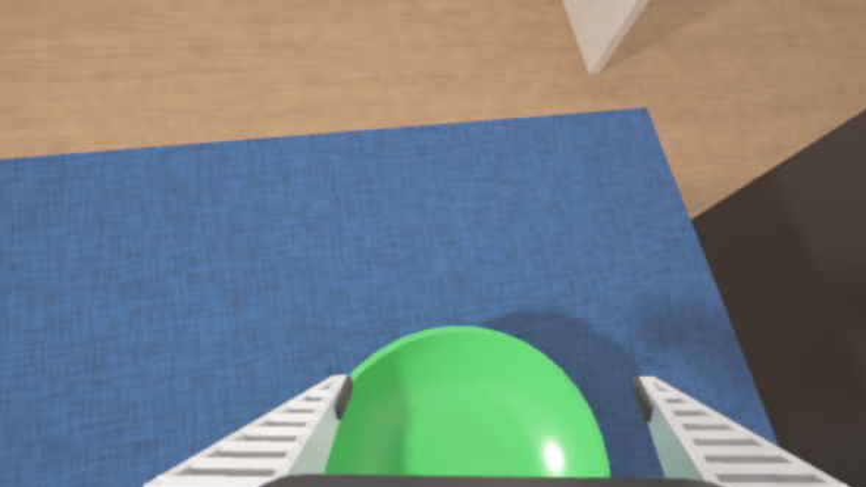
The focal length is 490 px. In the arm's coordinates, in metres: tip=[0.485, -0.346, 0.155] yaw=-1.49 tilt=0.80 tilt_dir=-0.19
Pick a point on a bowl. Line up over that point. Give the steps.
Bowl: pixel (465, 411)
Going straight down, the gripper lands at: (433, 403)
Gap right in the image ≈ 0.018 m
Gap up in the image ≈ -0.003 m
Image right, in the arm's axes = (cos(yaw), sin(yaw)) = (cos(-1.49), sin(-1.49)) = (0.081, -0.997)
Image up, in the arm's axes = (-sin(yaw), cos(yaw)) = (0.997, 0.081)
Move = gap right · image right + gap up · image up = 0.018 · (0.081, -0.997) + (-0.003) · (0.997, 0.081) = (-0.002, -0.018) m
New position = tip + move = (0.485, -0.346) + (-0.002, -0.018) = (0.483, -0.364) m
Distance to move = √((-0.002)² + (-0.018)²) = 0.018 m
Lined up to begin with (within 0.02 m)? 0.018 < 0.02, so yes
